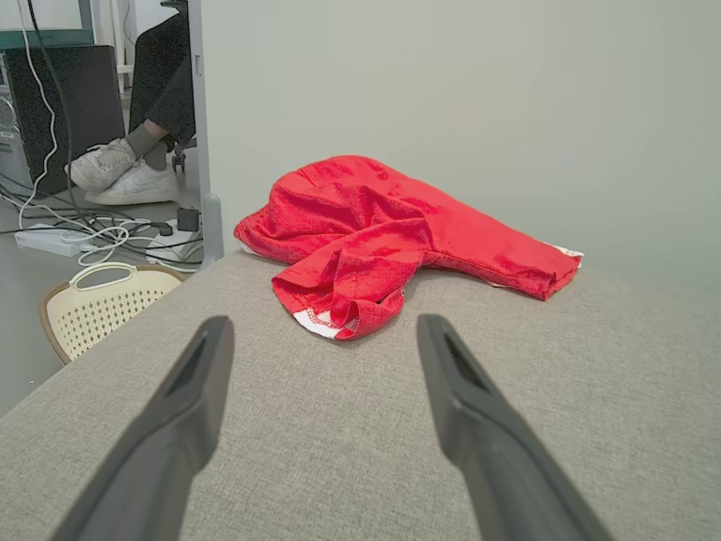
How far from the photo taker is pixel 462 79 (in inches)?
28.73

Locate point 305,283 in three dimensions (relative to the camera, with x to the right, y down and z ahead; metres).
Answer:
(-0.045, 0.011, 0.372)

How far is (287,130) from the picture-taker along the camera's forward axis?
2.816ft

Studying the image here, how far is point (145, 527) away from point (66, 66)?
5.681 ft

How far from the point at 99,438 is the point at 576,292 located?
39.1 centimetres

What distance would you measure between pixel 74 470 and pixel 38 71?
1.555 meters

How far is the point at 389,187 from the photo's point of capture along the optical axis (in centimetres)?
47.2

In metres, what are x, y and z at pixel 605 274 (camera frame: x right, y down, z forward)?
(0.246, 0.005, 0.473)

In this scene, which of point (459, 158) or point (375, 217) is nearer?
point (375, 217)

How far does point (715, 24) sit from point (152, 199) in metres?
1.476

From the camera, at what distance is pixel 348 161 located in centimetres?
53.5

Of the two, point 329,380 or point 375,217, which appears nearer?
point 329,380

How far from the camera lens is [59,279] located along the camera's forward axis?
1.083m

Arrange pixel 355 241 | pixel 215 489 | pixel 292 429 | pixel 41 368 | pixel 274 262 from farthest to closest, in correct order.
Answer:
pixel 41 368 > pixel 274 262 > pixel 355 241 > pixel 292 429 > pixel 215 489

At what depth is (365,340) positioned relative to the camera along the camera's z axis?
0.325 metres

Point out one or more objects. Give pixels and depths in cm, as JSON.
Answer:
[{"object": "garment", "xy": [384, 239], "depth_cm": 39.5}]

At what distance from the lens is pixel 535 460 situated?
0.220ft

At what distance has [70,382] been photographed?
28.9 centimetres
